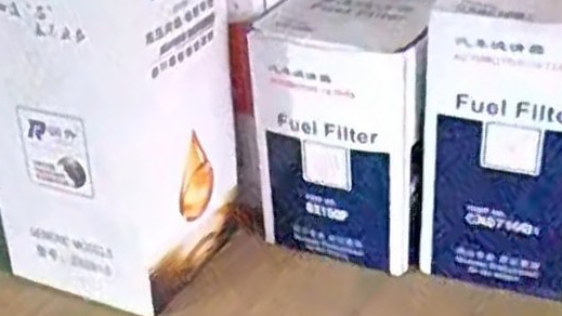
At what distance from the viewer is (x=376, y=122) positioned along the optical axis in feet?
1.41

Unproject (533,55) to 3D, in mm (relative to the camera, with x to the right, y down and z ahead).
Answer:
(111, -45, 386)

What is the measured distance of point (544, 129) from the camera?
402 millimetres

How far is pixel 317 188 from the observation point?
18.30 inches

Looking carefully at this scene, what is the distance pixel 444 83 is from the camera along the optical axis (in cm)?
40.8

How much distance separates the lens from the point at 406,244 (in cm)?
46.8

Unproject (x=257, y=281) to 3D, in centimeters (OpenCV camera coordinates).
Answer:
(-1.3, 6.9, 47.5)

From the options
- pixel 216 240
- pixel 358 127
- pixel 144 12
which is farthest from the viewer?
pixel 216 240

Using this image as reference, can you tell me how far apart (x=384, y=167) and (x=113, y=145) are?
0.14 meters

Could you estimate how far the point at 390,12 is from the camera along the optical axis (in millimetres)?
459

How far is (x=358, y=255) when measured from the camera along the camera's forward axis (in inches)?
18.89

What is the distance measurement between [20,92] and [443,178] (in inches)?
8.46

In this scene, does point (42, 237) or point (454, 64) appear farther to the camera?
point (42, 237)

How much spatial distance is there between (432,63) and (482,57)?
2.3 cm

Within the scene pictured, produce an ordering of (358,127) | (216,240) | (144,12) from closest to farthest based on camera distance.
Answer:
(144,12)
(358,127)
(216,240)

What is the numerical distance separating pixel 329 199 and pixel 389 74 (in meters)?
0.09

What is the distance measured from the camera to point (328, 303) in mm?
454

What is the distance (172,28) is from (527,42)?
0.531 ft

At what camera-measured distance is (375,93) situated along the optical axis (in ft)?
1.38

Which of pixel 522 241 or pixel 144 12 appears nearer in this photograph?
pixel 144 12

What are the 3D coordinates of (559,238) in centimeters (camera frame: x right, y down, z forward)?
(13.7, 4.0, 43.2)

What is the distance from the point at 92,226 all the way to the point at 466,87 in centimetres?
19.5

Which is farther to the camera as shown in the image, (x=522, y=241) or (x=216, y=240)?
(x=216, y=240)
